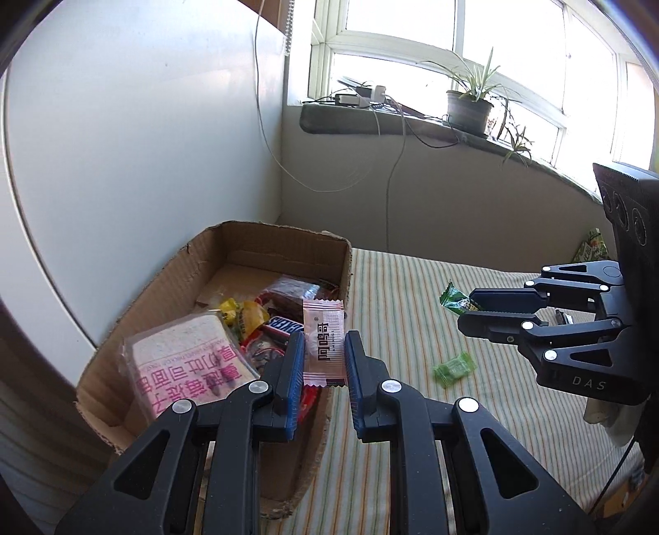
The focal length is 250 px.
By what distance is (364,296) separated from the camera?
0.952 ft

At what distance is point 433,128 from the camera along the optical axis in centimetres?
51.2

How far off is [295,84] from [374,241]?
512 millimetres

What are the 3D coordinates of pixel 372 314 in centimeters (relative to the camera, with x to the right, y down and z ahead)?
(5.2, 4.4, 26.9)

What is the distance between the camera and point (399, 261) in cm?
34.7

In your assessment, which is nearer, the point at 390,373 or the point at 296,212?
the point at 390,373

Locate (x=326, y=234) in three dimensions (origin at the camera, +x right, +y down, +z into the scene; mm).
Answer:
(2, -42, 267)

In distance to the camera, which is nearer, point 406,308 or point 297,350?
point 297,350

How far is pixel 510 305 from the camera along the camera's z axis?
0.139 meters

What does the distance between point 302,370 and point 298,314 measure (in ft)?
0.405

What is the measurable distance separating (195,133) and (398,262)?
12.33 inches

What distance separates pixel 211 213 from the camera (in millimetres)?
316

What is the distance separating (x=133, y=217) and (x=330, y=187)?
541 mm

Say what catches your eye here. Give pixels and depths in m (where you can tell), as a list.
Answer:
- pale pink rectangular candy sachet [323, 344]: 0.119 m
- dark clear-bagged snack [293, 292]
- open brown cardboard box [284, 249]: 0.290 m
- yellow wrapper [243, 315]: 0.221 m

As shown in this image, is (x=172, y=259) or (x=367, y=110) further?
(x=367, y=110)

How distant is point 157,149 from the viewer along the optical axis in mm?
176

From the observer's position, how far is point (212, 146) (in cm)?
27.8

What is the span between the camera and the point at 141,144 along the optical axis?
15.3 cm
